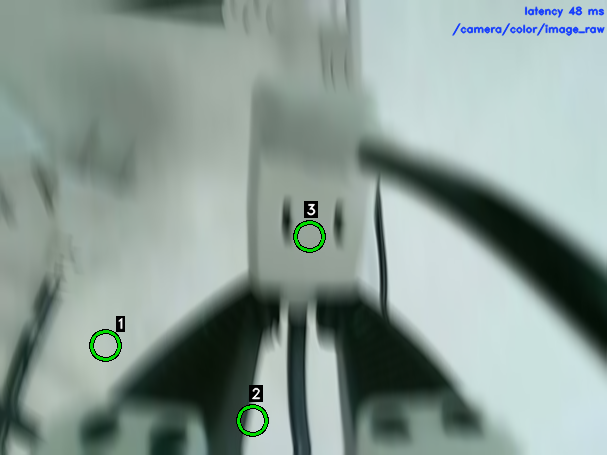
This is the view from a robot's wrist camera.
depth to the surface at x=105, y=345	0.159 meters
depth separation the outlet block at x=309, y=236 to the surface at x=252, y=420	0.084 meters
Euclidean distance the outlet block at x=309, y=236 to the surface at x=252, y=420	0.121 meters
